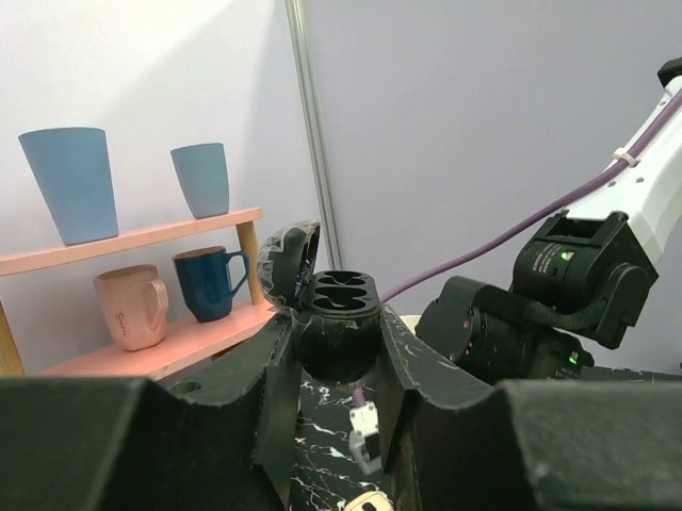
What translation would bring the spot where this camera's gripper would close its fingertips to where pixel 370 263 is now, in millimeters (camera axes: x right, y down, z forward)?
(72, -9, 906)

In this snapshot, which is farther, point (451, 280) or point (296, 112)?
point (296, 112)

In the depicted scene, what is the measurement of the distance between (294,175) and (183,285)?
0.46 metres

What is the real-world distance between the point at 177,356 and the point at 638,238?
51.6 centimetres

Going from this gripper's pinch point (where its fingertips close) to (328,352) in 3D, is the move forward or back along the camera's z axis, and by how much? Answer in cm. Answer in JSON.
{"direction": "back", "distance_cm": 3.6}

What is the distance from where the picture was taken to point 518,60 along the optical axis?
740 millimetres

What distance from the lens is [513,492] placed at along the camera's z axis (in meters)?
0.04

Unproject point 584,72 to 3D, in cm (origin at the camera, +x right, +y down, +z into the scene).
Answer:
(40.3, -31.1, 68.4)

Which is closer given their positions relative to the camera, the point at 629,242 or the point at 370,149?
the point at 629,242

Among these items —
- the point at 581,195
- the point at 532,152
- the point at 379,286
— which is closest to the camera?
the point at 581,195

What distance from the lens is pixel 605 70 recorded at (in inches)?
26.25

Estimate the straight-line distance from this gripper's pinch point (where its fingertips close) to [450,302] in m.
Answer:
0.15

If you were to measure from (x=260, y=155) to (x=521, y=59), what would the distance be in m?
0.56

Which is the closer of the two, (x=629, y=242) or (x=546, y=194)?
(x=629, y=242)

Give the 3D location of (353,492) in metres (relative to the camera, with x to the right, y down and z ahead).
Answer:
(0.013, 0.293, 0.519)

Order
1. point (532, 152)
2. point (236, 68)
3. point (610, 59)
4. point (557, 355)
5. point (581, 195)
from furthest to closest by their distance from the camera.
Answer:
point (236, 68), point (532, 152), point (610, 59), point (581, 195), point (557, 355)

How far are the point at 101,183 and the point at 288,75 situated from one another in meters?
0.63

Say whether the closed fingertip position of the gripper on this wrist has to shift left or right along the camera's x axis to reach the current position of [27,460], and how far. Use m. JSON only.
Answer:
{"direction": "left", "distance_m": 0.021}

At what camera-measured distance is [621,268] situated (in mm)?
282

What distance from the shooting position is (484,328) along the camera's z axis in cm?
26.1

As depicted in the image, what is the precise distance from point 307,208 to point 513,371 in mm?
832

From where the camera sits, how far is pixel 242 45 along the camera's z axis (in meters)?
0.89

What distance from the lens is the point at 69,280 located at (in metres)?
0.64

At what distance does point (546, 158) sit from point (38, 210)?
0.84 m

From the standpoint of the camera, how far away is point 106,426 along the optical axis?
3.2 cm

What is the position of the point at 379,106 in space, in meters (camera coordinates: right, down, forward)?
(0.084, -0.343, 0.933)

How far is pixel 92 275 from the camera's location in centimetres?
66.8
